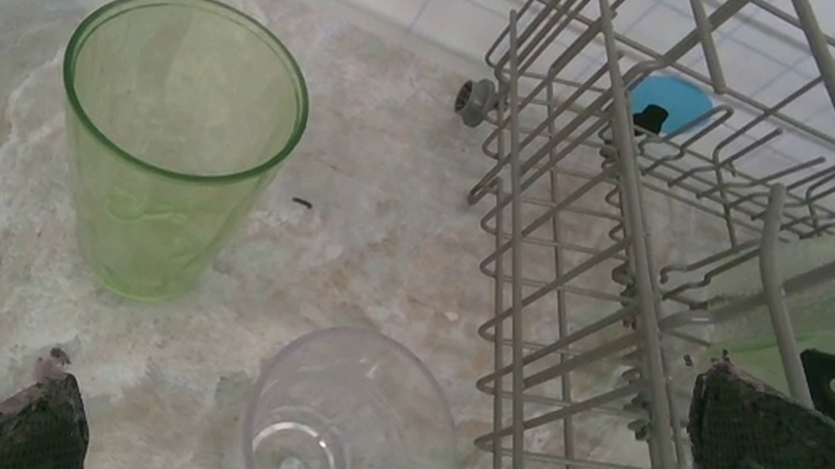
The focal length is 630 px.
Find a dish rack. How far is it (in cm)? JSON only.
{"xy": [635, 168], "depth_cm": 25.9}
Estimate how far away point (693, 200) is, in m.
0.547
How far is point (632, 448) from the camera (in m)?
0.388
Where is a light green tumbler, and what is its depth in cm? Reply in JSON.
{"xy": [187, 100], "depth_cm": 26.9}
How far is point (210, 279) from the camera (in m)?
0.333
